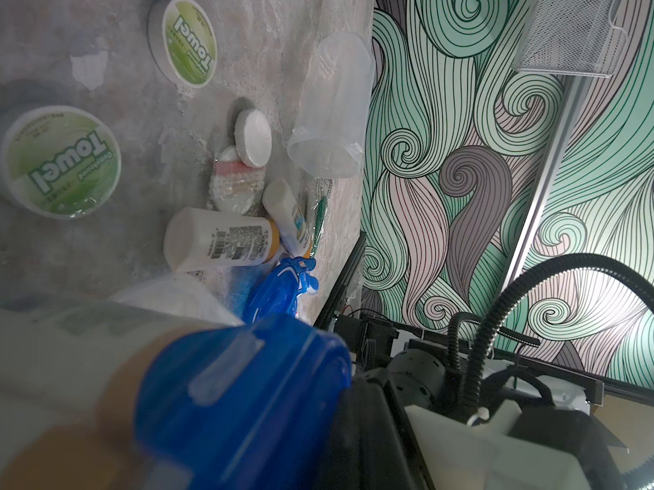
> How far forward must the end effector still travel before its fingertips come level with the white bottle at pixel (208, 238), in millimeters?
113 millimetres
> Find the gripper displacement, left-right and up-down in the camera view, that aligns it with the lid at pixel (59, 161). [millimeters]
left 124 millimetres and up 52 millimetres
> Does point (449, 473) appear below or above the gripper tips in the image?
below
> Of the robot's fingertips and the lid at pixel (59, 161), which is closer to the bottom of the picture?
the robot's fingertips
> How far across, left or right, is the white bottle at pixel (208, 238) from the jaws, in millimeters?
left 97 millimetres
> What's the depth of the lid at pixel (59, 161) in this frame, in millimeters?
128 millimetres
